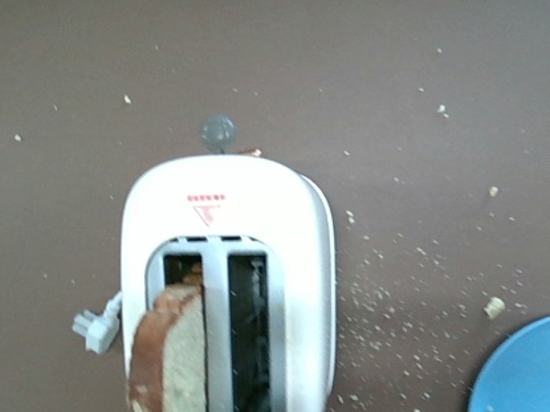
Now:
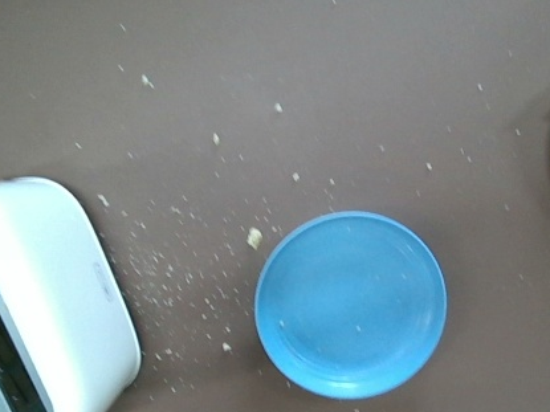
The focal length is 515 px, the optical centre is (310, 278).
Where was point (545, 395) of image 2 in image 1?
out of view
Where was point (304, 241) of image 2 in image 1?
out of view
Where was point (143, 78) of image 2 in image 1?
[440, 107]
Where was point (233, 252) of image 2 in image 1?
[465, 315]
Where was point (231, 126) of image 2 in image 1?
[513, 183]
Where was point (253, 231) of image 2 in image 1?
[496, 299]
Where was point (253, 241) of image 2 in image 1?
[492, 310]
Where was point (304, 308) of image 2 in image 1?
[520, 400]
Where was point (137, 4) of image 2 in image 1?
[462, 31]
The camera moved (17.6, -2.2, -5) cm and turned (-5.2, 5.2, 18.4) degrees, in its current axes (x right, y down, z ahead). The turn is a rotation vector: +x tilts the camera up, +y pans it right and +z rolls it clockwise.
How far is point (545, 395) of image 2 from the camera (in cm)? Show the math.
In image 1: out of view, so can't triangulate
Depth by eye ≈ 58.7 cm
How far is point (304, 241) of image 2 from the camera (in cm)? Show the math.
In image 1: out of view, so can't triangulate
Depth by eye ≈ 52.3 cm
